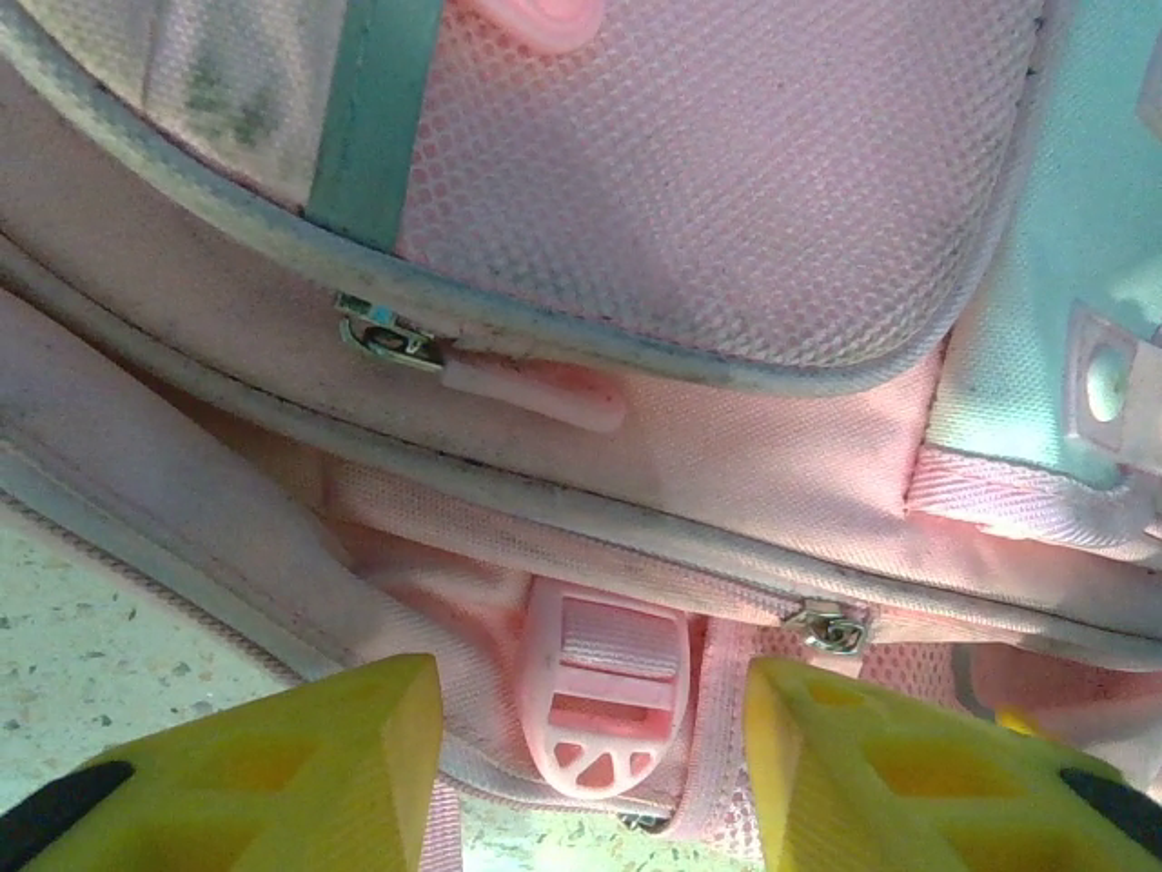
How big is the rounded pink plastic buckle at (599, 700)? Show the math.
Physical size ≈ 3.5 cm
Opposite edges: (585, 797), (616, 596)
Size in pixels = √((616 − 585)² + (797 − 596)²) = 203 px
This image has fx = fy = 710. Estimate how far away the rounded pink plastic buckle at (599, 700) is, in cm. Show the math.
Distance = focal length × physical size ÷ size in pixels = 710 × 3.5 ÷ 203 = 12.2 cm
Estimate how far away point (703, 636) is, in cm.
14.0
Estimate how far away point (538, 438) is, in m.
0.11
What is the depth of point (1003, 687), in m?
0.17
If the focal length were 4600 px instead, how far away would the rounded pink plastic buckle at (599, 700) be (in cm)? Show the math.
Distance = focal length × physical size ÷ size in pixels = 4600 × 3.5 ÷ 203 = 79.3 cm
